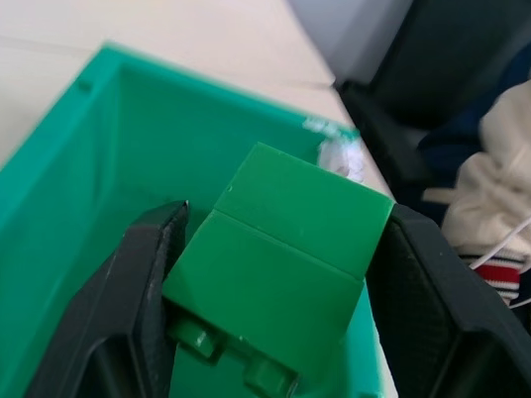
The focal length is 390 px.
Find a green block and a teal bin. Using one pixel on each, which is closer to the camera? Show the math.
Green block: at (265, 283), depth ≈ 7.4 cm
Teal bin: at (131, 125), depth ≈ 18.9 cm
Comparison: 7.4 < 18.9
Closer to the camera: green block
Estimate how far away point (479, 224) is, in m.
0.431
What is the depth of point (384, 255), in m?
0.086
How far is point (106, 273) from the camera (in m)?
0.066
